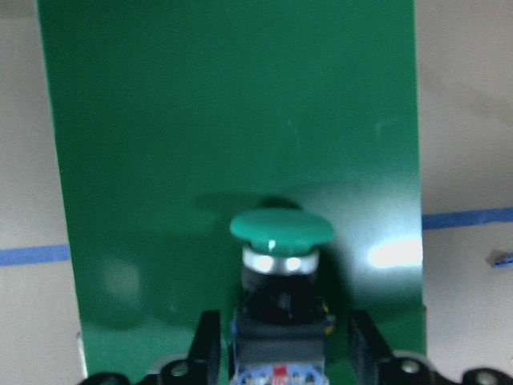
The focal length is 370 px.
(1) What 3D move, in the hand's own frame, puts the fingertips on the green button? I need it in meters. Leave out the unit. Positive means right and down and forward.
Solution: -0.005, -0.045, -0.016
